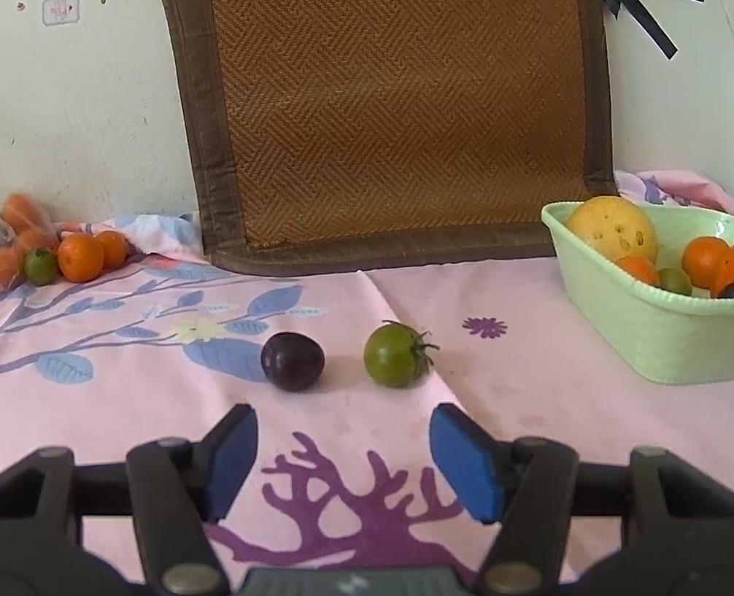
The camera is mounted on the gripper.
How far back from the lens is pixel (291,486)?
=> 18.6 cm, roughly.
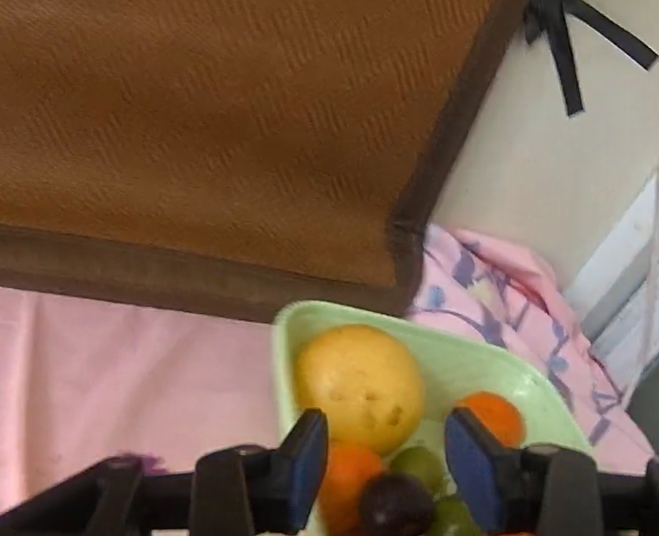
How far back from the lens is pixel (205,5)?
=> 29.6 cm, roughly.
